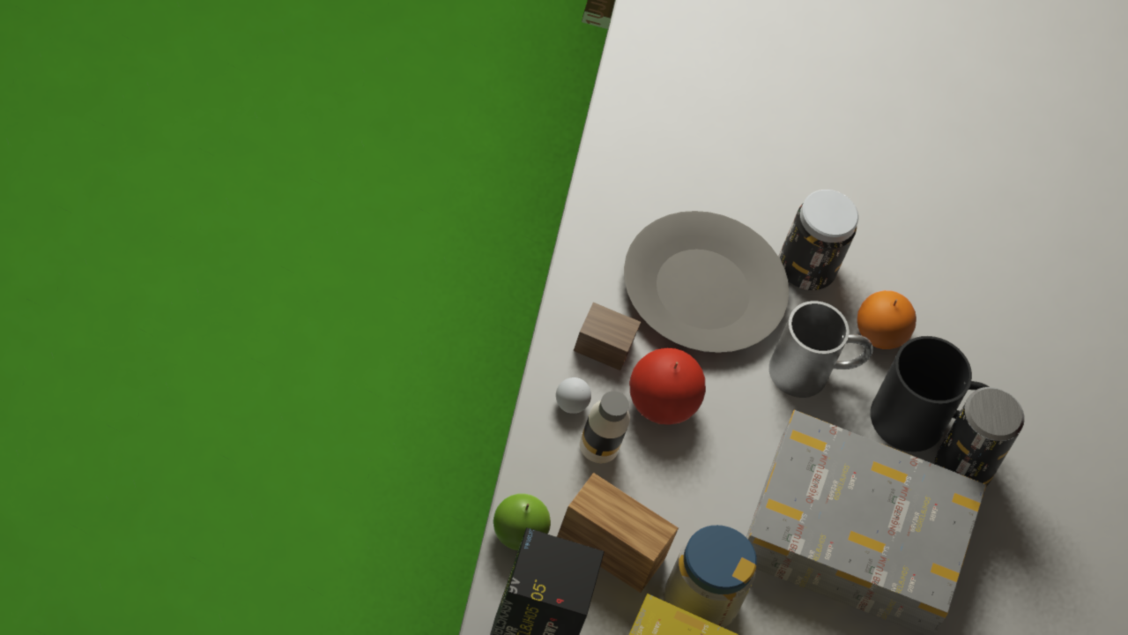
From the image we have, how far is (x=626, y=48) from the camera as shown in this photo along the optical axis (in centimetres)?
349.3

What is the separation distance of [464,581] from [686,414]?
41.09 inches

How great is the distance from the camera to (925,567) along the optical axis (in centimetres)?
311.3

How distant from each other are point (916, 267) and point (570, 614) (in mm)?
749

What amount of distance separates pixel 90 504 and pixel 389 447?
17.05 inches

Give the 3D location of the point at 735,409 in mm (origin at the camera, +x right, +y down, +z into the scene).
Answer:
(187, 100, 3247)

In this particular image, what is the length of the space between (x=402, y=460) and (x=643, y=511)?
3.955 feet

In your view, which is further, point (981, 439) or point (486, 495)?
point (486, 495)

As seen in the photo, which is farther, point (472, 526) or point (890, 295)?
point (472, 526)

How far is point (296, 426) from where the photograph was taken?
4239 mm

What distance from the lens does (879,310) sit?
3283 millimetres

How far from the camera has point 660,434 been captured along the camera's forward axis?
321.2 cm

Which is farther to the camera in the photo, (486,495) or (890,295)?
(486,495)

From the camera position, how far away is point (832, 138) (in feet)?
11.402

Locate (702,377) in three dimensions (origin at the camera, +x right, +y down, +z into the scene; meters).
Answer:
(0.149, 0.064, 3.187)

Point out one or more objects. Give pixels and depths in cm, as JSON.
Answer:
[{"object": "jar", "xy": [713, 574], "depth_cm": 301.8}, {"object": "mug", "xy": [813, 349], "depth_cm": 319.5}]

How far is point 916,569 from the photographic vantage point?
10.201 ft

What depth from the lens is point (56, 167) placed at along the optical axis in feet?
14.451
